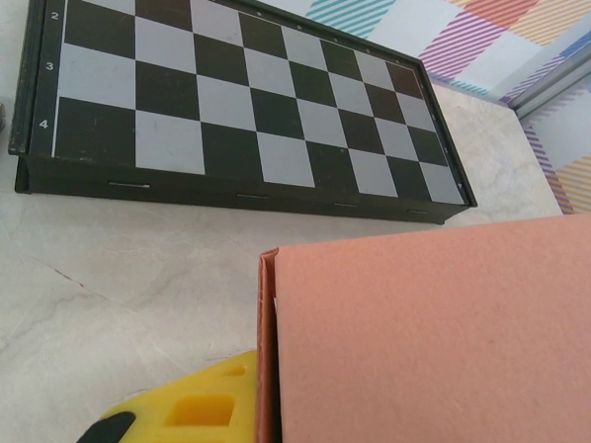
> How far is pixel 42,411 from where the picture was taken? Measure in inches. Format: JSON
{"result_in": 7.0}
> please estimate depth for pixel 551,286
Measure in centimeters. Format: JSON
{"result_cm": 6.2}
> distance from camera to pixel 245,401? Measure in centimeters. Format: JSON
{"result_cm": 6.5}
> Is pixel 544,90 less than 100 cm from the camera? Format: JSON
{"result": true}
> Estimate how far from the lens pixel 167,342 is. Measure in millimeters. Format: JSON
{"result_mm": 220}
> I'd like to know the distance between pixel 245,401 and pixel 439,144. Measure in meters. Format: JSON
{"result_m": 0.361}
